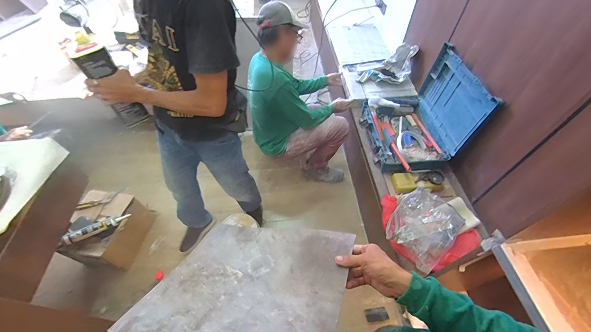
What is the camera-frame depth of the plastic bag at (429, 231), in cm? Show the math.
Edge pixels: (450, 204), (407, 256)
True size across the line of sight: about 29.3 cm
Size in pixels = sqrt((450 - 407)^2 + (256 - 204)^2) = 67 px
Focal length: about 260 px
Depth = focal length * true size / size in pixels = 260 * 29.3 / 67 = 113.7 cm
